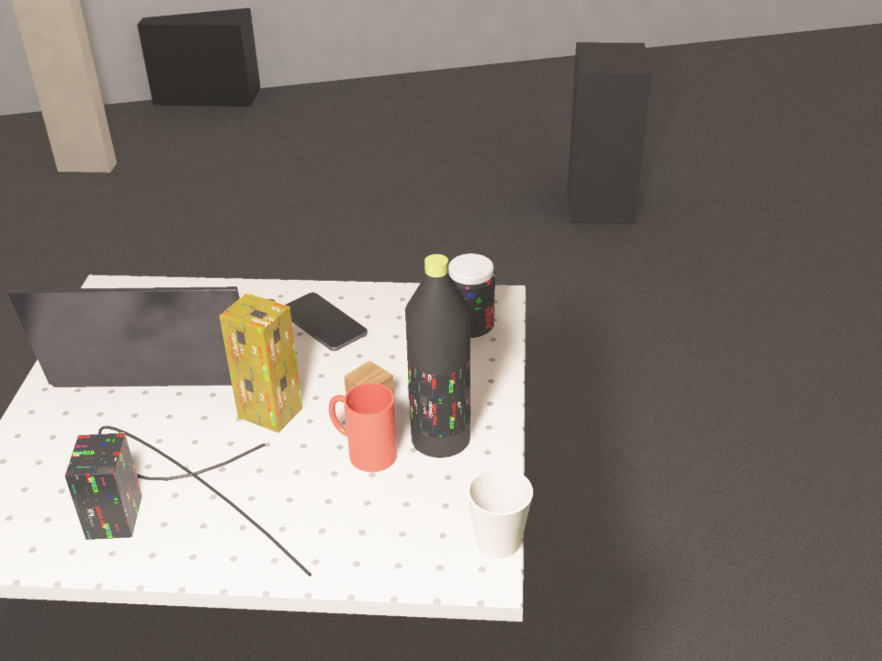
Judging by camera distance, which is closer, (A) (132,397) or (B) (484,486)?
(B) (484,486)

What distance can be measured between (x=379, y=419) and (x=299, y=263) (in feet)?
7.02

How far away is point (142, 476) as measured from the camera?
57.97 inches

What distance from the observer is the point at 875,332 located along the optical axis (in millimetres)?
3130

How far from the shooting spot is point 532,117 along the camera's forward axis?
4.35 metres

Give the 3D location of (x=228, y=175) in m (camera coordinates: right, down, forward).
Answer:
(-0.818, -0.596, 3.996)

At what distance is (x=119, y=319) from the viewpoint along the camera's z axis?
1527 mm

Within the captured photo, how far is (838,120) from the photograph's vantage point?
4279mm

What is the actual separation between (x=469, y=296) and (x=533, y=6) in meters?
3.36

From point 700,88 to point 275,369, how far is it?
3545 mm

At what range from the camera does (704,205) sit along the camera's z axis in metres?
3.75

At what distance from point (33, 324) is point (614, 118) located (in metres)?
2.32

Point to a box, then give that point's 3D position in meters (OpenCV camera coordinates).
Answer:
(262,361), at (-0.253, 0.044, 1.469)

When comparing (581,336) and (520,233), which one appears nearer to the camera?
(581,336)

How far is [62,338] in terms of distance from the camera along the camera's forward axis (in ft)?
5.11

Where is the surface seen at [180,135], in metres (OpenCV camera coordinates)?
(-1.074, -0.805, 4.282)

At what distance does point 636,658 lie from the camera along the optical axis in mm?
2229

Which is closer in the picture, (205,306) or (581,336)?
(205,306)
